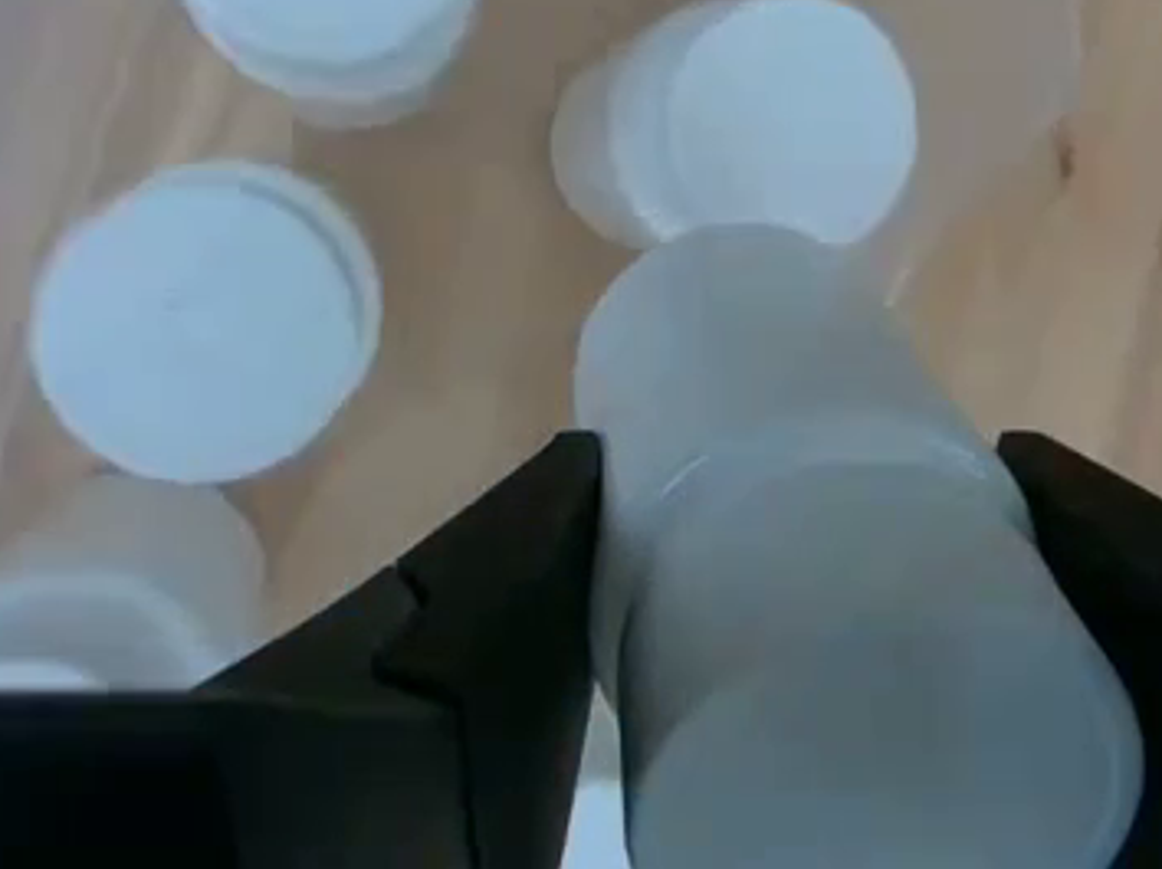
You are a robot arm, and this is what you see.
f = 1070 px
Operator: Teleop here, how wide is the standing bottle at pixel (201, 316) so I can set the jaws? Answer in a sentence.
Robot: Measured across, the standing bottle at pixel (201, 316) comes to 4cm.
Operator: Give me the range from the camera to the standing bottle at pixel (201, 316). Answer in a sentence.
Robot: The estimated depth of the standing bottle at pixel (201, 316) from the camera is 12cm.
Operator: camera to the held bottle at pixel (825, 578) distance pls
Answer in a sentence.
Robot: The estimated depth of the held bottle at pixel (825, 578) from the camera is 7cm.
